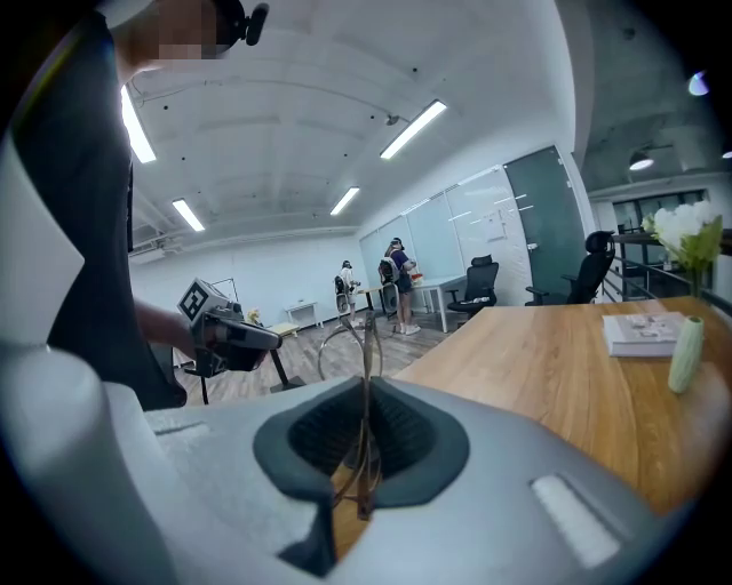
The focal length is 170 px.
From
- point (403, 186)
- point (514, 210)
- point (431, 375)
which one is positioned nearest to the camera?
point (431, 375)

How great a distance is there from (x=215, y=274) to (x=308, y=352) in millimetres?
3521

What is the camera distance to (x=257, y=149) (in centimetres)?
225.1

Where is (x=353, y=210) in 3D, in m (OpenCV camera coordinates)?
(-0.468, -2.744, 5.475)

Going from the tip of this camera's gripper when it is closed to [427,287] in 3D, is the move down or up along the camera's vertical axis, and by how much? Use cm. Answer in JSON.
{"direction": "up", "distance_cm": 12.6}

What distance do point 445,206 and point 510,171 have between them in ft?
4.362

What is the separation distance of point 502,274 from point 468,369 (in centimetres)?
288.5

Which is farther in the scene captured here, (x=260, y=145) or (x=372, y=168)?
(x=372, y=168)

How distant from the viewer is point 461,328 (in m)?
0.663

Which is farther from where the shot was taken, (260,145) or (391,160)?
(391,160)

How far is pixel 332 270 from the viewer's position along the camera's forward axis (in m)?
5.359

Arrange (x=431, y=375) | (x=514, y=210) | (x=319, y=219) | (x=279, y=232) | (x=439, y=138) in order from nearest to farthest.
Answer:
(x=431, y=375)
(x=514, y=210)
(x=439, y=138)
(x=279, y=232)
(x=319, y=219)

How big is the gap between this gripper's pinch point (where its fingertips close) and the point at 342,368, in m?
2.258

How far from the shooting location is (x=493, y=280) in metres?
2.085

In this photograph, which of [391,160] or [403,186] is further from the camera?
[403,186]

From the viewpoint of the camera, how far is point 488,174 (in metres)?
2.166

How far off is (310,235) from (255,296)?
96.66 inches

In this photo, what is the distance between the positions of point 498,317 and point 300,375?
7.632 ft

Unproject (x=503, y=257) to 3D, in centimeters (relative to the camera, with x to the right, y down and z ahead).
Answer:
(221.0, -56.4, 235.7)

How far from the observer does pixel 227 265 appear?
393.8 cm

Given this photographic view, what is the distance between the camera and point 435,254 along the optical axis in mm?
3455

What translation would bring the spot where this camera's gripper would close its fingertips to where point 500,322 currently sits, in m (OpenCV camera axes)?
(0.533, 0.069, 0.476)

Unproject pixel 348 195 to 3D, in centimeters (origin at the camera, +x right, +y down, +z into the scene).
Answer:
(-42.2, -207.4, 341.6)

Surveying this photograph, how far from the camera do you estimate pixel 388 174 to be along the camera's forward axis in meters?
3.826

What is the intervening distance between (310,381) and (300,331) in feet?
9.610

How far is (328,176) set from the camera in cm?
364.9

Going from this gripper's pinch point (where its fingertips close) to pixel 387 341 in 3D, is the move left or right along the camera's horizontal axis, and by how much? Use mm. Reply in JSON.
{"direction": "right", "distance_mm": 321}
